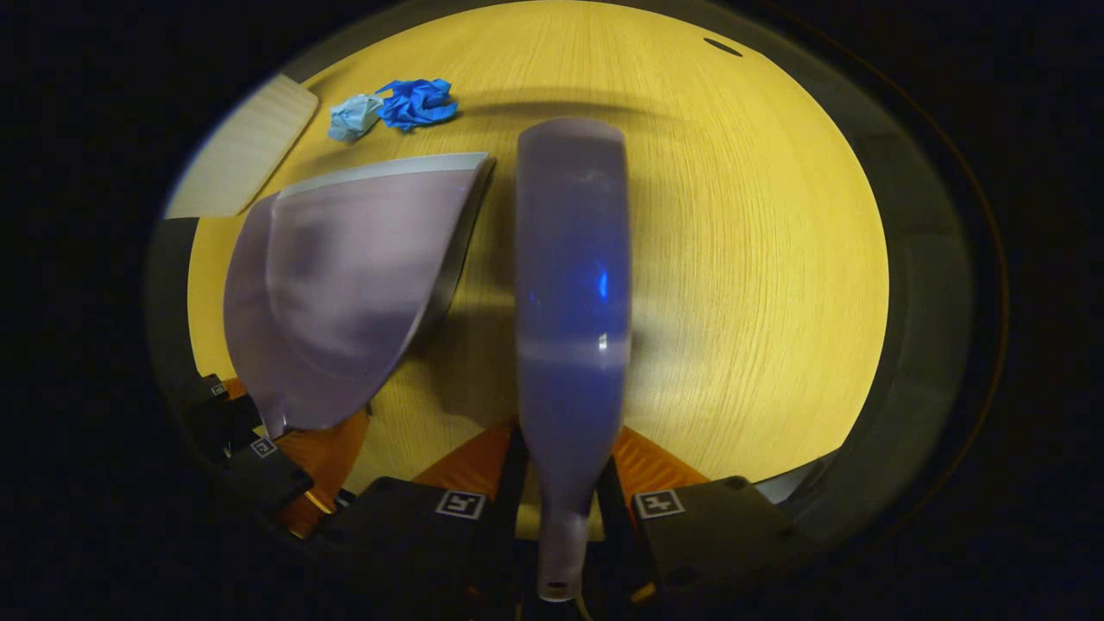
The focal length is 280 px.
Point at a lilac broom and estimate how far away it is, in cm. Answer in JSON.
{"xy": [569, 285], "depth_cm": 7.8}
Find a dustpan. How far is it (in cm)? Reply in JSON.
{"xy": [345, 276], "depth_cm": 12.3}
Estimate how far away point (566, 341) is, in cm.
8.0
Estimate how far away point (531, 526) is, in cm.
14.0
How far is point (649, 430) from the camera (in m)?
0.133
